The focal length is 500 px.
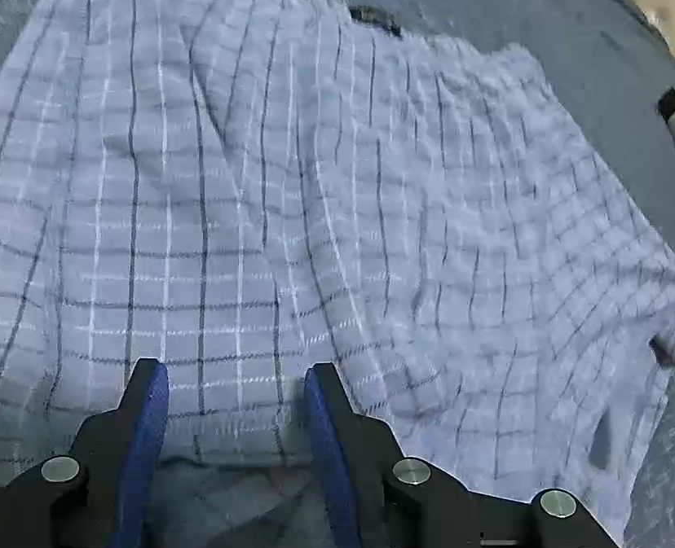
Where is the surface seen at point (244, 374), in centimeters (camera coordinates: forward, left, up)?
(12.2, 2.3, -2.5)

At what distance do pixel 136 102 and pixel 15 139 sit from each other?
0.126 ft

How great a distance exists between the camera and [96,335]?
0.360 ft

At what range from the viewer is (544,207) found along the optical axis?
23.2 centimetres

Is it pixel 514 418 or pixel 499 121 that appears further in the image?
pixel 499 121

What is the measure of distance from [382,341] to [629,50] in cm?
77.1

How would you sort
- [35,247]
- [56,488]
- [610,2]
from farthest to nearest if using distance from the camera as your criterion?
[610,2] → [35,247] → [56,488]

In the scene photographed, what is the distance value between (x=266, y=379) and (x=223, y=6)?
5.75 inches

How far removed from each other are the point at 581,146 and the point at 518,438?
0.204 meters

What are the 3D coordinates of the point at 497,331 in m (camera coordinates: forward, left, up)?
(0.173, -0.058, -0.021)

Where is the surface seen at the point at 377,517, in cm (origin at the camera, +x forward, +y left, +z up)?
(7.4, -0.8, -3.9)

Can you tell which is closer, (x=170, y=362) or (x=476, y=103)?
(x=170, y=362)

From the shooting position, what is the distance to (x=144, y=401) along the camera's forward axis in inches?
3.58

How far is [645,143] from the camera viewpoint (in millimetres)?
467

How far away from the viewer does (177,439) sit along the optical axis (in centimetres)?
10.9

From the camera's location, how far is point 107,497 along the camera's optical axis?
67 mm

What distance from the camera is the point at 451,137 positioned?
0.693 ft

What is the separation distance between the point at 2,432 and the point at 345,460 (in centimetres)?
7.3

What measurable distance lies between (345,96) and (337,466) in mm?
142

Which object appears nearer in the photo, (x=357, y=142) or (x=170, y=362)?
(x=170, y=362)

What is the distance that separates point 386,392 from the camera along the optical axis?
0.434 feet

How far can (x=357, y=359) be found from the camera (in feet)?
0.437

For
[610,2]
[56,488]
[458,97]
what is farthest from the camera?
[610,2]
